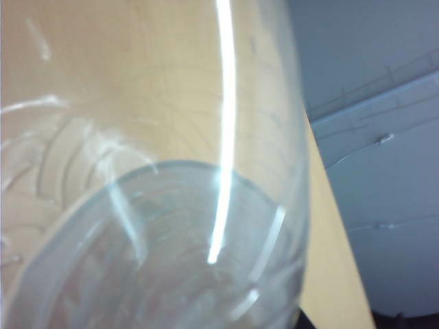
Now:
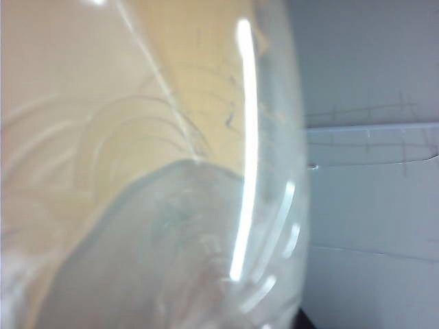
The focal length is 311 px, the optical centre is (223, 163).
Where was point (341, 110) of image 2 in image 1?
[396, 68]
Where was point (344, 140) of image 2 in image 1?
[412, 98]
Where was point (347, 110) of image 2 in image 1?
[403, 65]
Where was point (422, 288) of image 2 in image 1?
out of view
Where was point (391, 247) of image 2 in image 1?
out of view
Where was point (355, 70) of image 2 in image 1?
[397, 23]
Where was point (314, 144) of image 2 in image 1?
[379, 114]
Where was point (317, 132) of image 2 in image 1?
[378, 100]
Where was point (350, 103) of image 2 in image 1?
[403, 57]
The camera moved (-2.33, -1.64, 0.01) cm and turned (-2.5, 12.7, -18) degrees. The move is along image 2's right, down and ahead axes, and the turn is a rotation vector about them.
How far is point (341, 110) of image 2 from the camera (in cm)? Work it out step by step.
Match in image 1: (396, 68)
Lens distortion: small
Without the rotation = (396, 68) rotated by (2.5, -12.7, 18) degrees = (337, 106)
Parallax in x = 337 - 341 = -4 px, too small to triangulate
Depth ≈ 160.3 cm
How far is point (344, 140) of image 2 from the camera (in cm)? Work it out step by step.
Match in image 1: (412, 98)
Lens distortion: small
Without the rotation = (412, 98) rotated by (2.5, -12.7, 18) degrees = (341, 137)
Parallax in x = 341 - 344 = -3 px, too small to triangulate
Depth ≈ 159.1 cm
